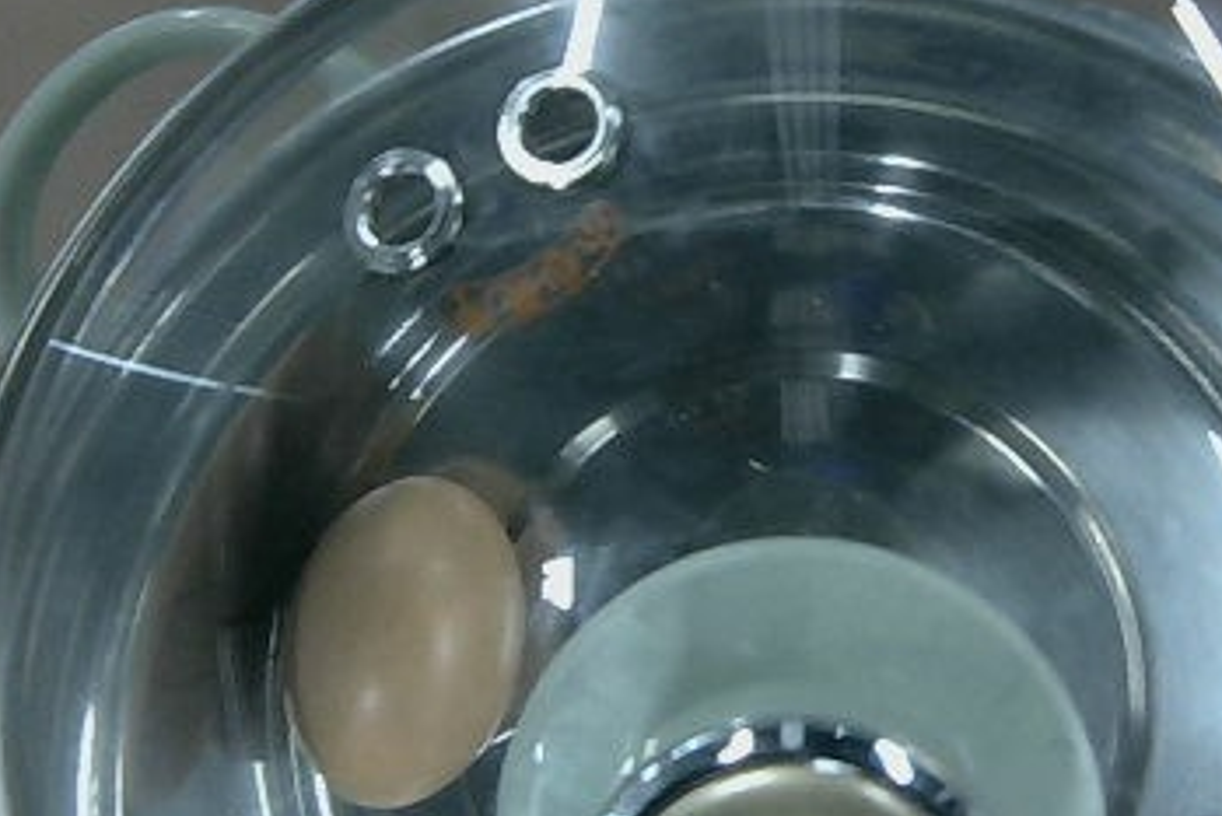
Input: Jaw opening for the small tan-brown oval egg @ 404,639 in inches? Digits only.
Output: 1.6
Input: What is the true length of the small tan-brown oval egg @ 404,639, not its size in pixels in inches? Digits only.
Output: 2.2
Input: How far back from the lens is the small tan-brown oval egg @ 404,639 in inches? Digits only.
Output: 11.1
